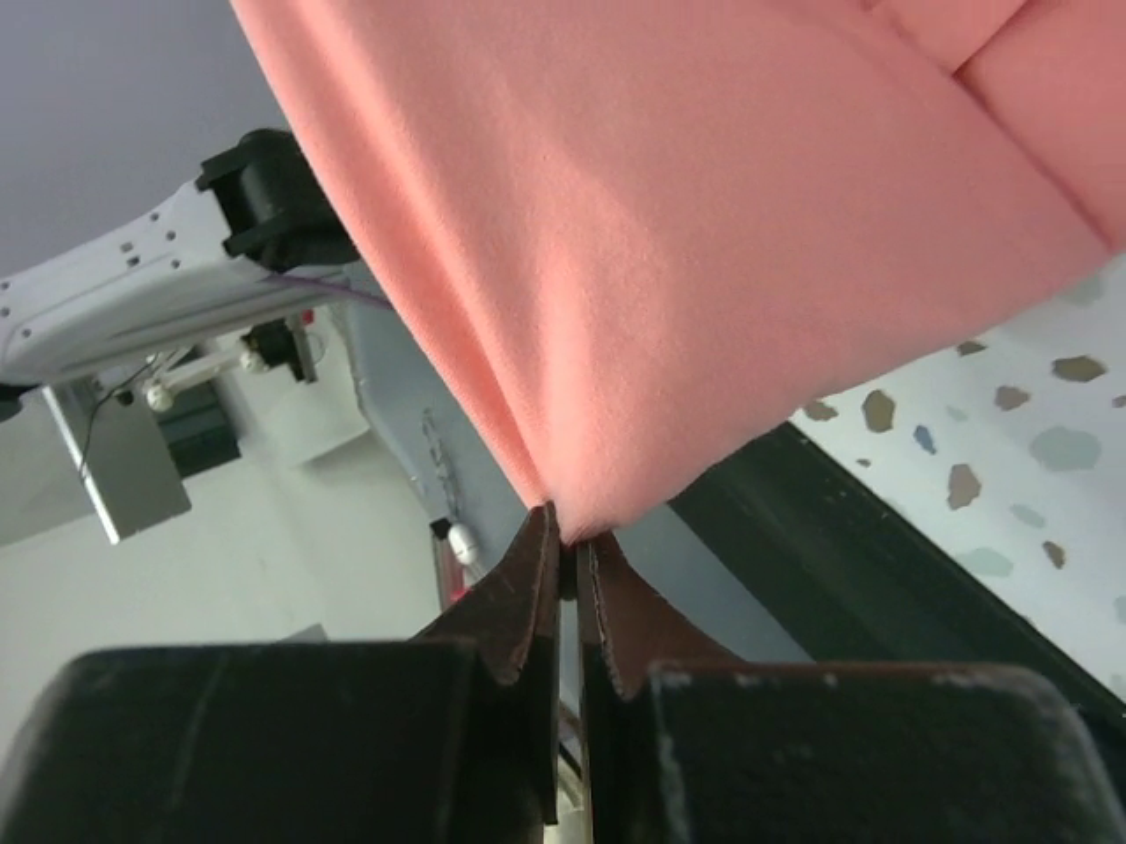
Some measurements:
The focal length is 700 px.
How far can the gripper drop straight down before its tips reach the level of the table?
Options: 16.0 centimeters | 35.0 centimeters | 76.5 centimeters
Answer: 16.0 centimeters
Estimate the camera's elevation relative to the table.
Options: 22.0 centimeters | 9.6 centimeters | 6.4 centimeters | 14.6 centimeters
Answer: 22.0 centimeters
